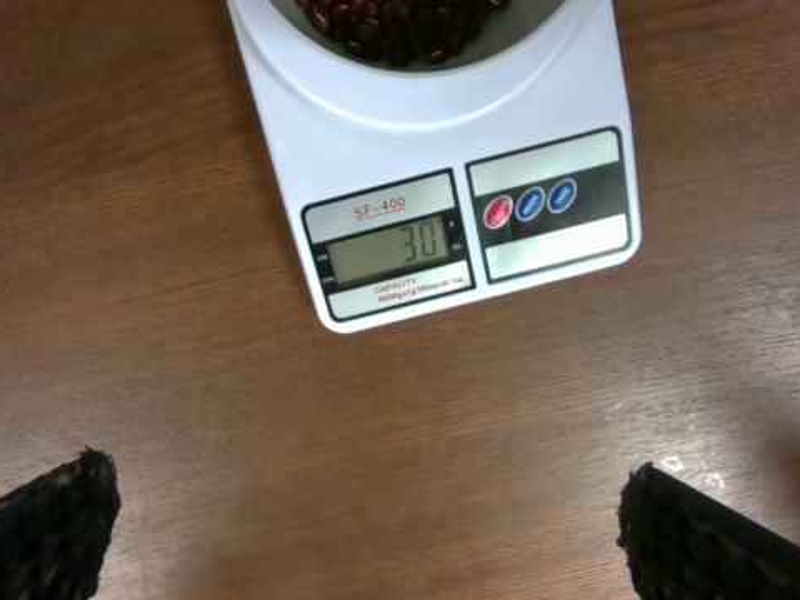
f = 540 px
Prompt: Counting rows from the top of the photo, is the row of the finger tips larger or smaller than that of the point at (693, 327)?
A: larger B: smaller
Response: A: larger

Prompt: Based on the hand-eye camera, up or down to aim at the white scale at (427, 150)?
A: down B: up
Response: B: up

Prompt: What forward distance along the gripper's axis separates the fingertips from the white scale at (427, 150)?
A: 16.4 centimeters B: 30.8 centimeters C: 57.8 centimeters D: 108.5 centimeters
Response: A: 16.4 centimeters

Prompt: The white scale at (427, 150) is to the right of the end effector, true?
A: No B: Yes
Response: B: Yes

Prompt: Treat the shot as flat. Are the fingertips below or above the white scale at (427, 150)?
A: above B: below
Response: B: below

